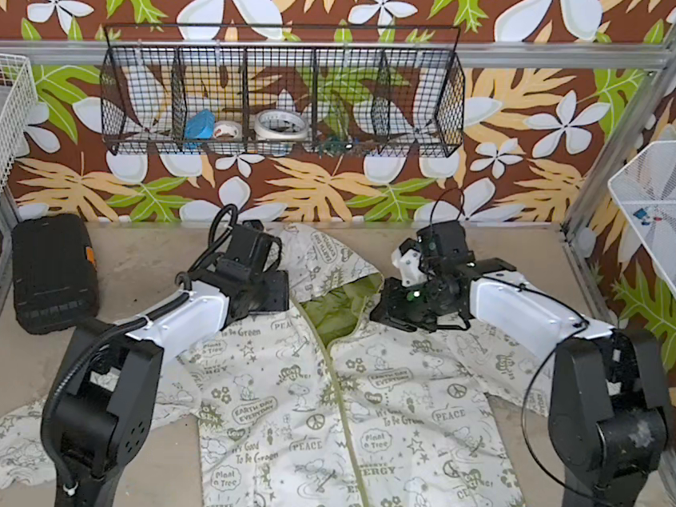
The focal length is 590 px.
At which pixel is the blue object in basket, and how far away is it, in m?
(200, 125), 0.940 m
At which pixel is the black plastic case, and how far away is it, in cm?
(53, 257), 110.6 cm
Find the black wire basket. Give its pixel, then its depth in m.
(322, 90), 0.995 m
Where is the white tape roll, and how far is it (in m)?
(271, 124), 1.007 m
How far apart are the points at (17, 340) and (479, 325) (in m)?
0.84
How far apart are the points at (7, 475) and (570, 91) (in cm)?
112.5
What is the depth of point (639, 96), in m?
1.02
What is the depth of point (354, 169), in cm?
116.5
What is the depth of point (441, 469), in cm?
89.7
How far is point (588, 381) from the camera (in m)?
0.54
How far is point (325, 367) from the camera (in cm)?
99.6
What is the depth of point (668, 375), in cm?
96.6
